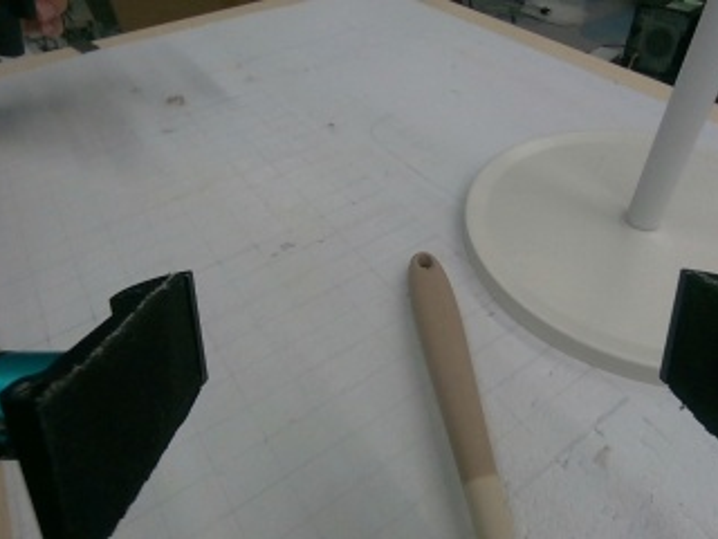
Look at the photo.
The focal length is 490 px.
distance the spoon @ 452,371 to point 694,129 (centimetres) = 17.0
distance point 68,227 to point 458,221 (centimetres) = 25.4
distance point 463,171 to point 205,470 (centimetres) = 24.6
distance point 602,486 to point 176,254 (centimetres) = 25.2
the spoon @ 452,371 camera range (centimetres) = 21.5
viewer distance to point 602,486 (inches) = 7.2
